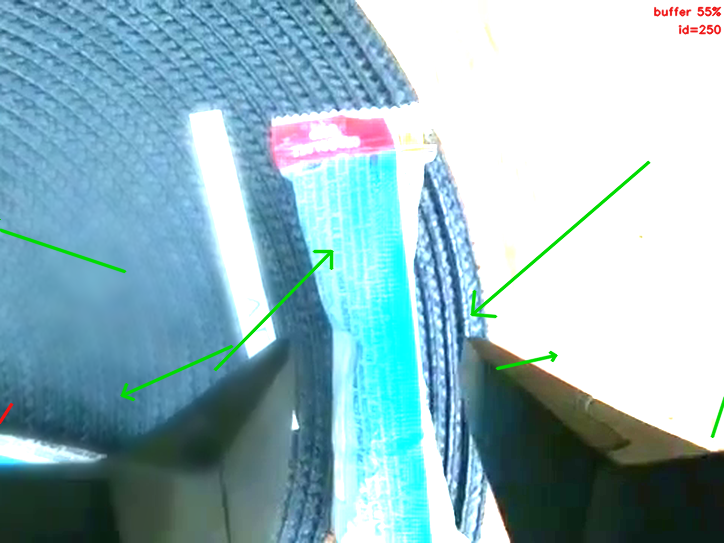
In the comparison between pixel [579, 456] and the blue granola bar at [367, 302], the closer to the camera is pixel [579, 456].
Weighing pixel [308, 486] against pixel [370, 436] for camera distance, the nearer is pixel [370, 436].
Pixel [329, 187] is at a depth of 12.0 centimeters.
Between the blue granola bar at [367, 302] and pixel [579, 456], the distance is 6.3 centimeters.
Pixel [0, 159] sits 13.3 centimeters from the camera.
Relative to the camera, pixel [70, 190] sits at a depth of 13.5 centimeters.
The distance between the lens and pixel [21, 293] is 13.3 centimeters.
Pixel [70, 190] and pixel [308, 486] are 10.9 centimeters apart.
